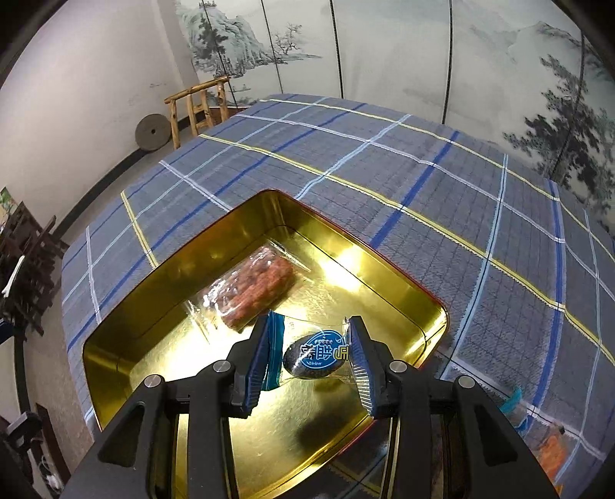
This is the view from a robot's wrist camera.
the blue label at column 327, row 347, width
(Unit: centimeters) I'd put it at 2.2 centimeters.
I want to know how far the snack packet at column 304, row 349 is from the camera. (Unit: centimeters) About 10.2 centimeters from the camera.
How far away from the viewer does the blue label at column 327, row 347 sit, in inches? Maybe 4.0 inches.
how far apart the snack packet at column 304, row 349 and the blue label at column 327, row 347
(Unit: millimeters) Just about 11 millimeters.
